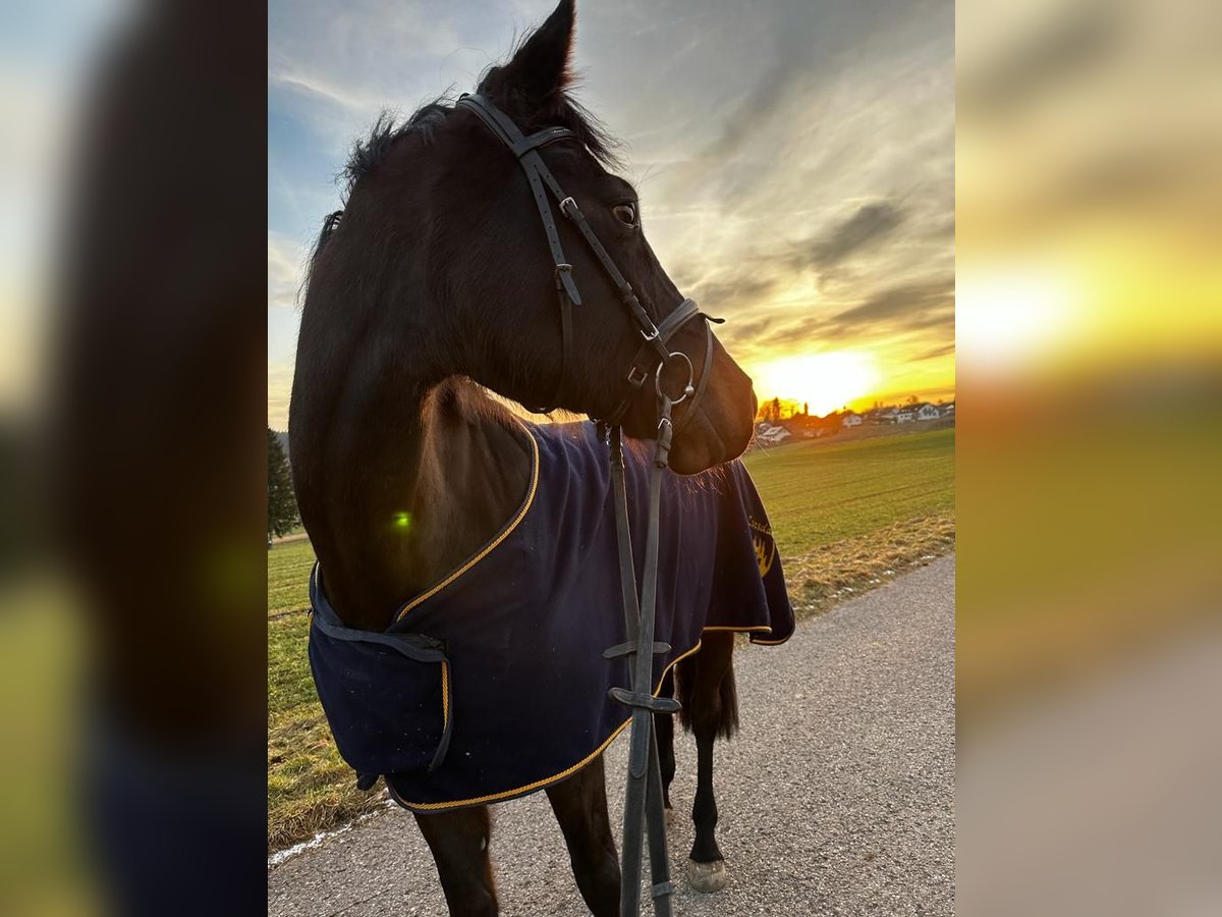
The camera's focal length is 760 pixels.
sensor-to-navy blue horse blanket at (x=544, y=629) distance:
1.80 m.
